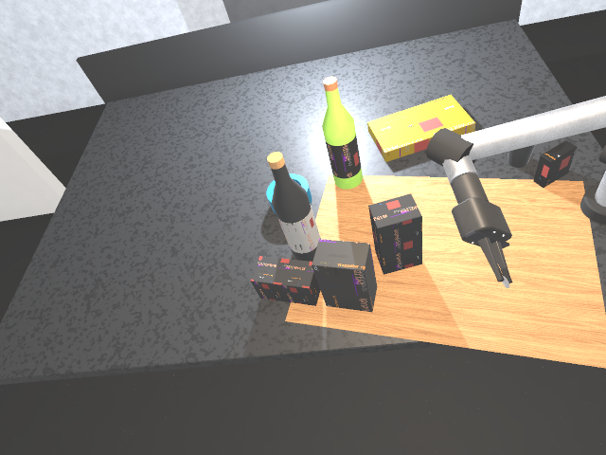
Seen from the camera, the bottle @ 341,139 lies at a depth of 100.0 centimetres.
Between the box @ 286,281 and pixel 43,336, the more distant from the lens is pixel 43,336.
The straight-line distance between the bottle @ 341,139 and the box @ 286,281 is 35.5 centimetres.
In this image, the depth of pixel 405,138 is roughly 114.8 centimetres.
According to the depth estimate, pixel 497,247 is 77.3 centimetres from the camera.
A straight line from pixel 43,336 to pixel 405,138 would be 104.3 centimetres long.
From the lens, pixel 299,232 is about 92.1 centimetres away.
